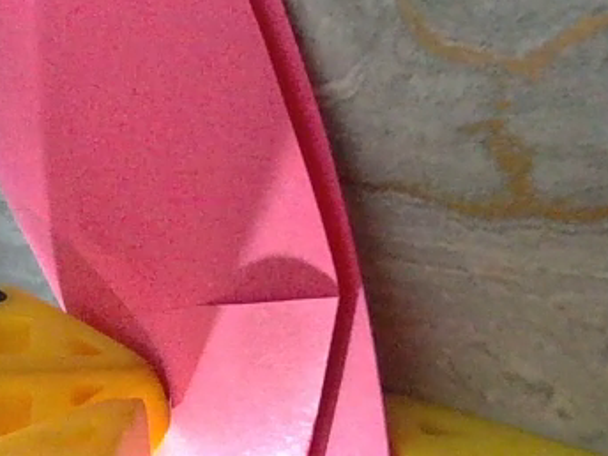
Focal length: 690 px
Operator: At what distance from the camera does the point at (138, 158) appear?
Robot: 10.4 centimetres
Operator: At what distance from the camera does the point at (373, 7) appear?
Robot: 7.0 centimetres
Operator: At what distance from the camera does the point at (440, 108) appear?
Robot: 7.0 centimetres
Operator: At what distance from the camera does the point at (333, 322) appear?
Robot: 9.0 centimetres
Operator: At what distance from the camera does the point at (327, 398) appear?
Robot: 9.6 centimetres
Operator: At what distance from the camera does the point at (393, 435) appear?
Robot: 8.2 centimetres
